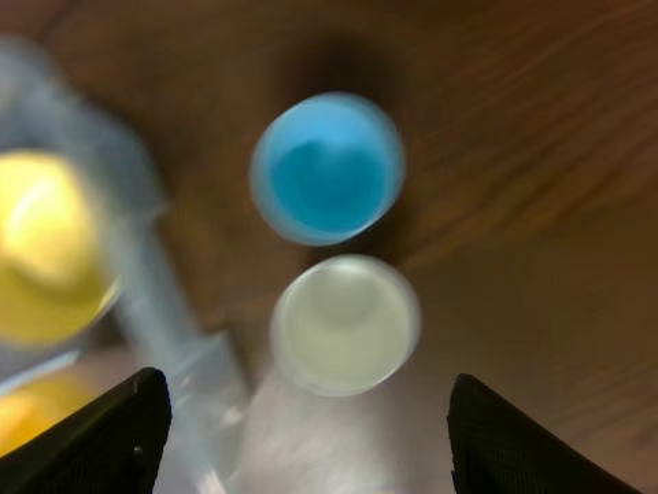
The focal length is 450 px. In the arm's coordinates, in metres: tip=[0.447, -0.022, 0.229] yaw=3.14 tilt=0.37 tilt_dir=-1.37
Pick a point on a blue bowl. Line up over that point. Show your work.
Blue bowl: at (326, 173)
Where the gripper would land: (326, 287)
Gap right in the image ≈ -0.001 m
Gap up in the image ≈ 0.066 m
Image right, in the arm's axes = (cos(yaw), sin(yaw)) = (cos(3.14), sin(3.14)) = (-1.000, 0.002)
Image up, in the arm's axes = (-sin(yaw), cos(yaw)) = (-0.002, -1.000)
Move = gap right × image right + gap up × image up = -0.001 × (-1.000, 0.002) + 0.066 × (-0.002, -1.000) = (0.001, -0.066) m
Goal = tip + move = (0.447, -0.022) + (0.001, -0.066) = (0.448, -0.088) m
Length of the move = √(0.001² + (-0.066)²) = 0.066 m
Lined up to begin with (within 0.02 m)? 0.066 ≥ 0.02, so no
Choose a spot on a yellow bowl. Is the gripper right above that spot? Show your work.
Yellow bowl: at (28, 288)
Where the gripper would land: (326, 287)
Gap right in the image ≈ -0.213 m
Gap up in the image ≈ -0.011 m
Image right, in the arm's axes = (cos(yaw), sin(yaw)) = (cos(3.14), sin(3.14)) = (-1.000, 0.002)
Image up, in the arm's axes = (-sin(yaw), cos(yaw)) = (-0.002, -1.000)
Move = gap right × image right + gap up × image up = -0.213 × (-1.000, 0.002) + (-0.011) × (-0.002, -1.000) = (0.213, 0.011) m
Goal = tip + move = (0.447, -0.022) + (0.213, 0.011) = (0.660, -0.011) m
Length of the move = √(0.213² + 0.011²) = 0.213 m
Lined up (within 0.02 m)? 0.213 ≥ 0.02, so no
